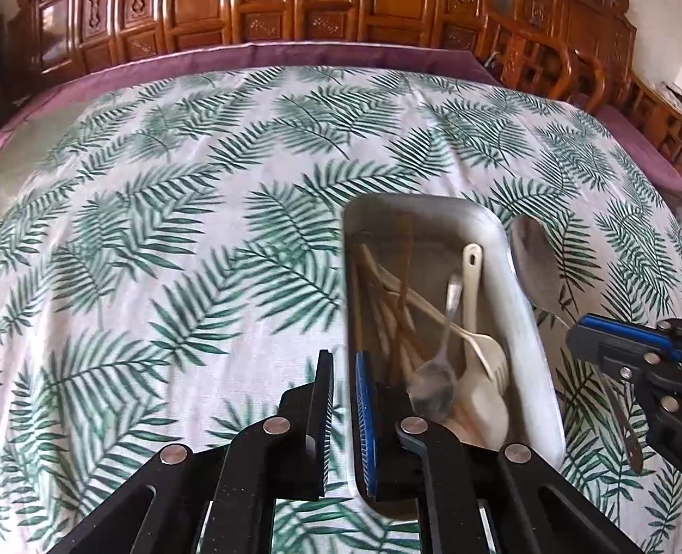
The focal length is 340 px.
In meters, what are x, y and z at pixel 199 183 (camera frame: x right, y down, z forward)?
(-0.147, -0.096, 0.316)

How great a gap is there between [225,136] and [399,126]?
0.725ft

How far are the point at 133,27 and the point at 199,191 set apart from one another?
1181mm

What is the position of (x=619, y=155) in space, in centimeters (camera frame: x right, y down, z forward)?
(56.5, -24.9, 47.2)

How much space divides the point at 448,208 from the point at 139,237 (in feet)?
0.90

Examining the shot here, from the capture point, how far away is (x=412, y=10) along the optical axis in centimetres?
87.9

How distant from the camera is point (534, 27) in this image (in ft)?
2.86

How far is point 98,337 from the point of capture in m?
0.21

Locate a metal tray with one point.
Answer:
(526, 309)

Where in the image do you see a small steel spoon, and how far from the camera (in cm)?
[434, 374], 19.2 cm

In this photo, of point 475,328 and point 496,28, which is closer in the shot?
point 475,328

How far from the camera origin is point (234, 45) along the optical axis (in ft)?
2.93

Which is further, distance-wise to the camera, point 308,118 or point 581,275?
point 308,118

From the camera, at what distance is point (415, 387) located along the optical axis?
188 mm

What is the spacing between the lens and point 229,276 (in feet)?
0.84

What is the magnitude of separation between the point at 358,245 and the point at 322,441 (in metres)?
0.18

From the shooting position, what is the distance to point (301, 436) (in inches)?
3.17

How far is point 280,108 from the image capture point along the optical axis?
1.351ft

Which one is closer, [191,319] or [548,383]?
[548,383]
